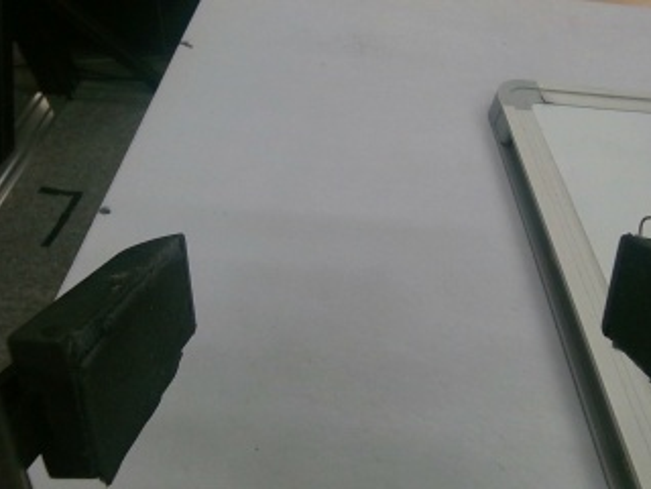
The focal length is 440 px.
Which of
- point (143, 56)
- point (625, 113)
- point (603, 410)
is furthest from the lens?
point (143, 56)

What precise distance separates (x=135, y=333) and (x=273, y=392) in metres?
0.07

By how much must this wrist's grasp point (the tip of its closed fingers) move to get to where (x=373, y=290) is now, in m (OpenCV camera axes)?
(0.001, 0.009, 0.049)

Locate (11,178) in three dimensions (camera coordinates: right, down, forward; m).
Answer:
(-0.717, -0.151, 1.048)

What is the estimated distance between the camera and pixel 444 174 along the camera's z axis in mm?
201

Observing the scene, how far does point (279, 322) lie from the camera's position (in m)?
0.15

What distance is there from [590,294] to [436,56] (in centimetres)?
17.6

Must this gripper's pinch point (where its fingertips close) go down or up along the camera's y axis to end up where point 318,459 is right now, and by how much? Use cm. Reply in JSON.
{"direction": "down", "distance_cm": 5.4}

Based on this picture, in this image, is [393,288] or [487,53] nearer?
[393,288]

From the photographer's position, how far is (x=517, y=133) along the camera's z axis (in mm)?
204

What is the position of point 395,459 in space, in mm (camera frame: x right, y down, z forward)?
(21, 63, 127)

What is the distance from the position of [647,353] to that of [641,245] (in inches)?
0.78

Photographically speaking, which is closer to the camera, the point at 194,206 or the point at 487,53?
the point at 194,206

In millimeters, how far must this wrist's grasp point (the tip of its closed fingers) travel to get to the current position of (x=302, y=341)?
50

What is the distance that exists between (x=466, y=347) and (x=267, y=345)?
0.222ft

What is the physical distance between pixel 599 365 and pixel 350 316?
8.3 cm

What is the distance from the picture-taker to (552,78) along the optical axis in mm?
259

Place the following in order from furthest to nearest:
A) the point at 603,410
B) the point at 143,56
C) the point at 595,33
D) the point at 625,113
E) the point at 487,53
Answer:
1. the point at 143,56
2. the point at 595,33
3. the point at 487,53
4. the point at 625,113
5. the point at 603,410

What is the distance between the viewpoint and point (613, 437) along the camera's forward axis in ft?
0.42

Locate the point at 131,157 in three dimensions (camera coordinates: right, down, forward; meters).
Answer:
(-0.084, -0.038, 0.197)

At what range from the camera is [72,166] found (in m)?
1.08

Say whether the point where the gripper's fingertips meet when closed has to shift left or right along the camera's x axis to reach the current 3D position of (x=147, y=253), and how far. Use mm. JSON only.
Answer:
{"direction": "left", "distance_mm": 49}

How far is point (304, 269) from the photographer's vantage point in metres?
0.17

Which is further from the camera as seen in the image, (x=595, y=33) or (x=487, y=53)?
(x=595, y=33)

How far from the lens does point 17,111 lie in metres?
1.18

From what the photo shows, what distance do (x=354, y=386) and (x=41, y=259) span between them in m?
0.98

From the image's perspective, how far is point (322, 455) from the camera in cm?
12.7
